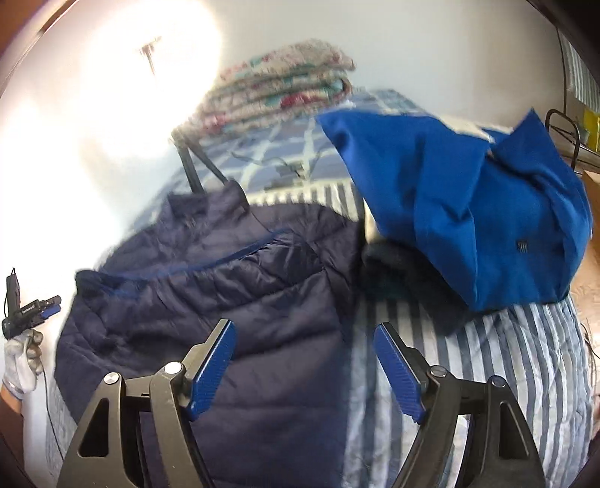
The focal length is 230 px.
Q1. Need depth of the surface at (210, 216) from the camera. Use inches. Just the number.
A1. 15.3

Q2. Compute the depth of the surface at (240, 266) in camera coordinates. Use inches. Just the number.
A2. 10.4

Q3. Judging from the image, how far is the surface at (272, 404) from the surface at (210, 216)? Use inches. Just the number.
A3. 12.9

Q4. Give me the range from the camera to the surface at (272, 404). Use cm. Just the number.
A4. 16.5

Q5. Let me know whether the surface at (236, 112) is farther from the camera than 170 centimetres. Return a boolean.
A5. false

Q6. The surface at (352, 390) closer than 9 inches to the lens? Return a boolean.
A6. true

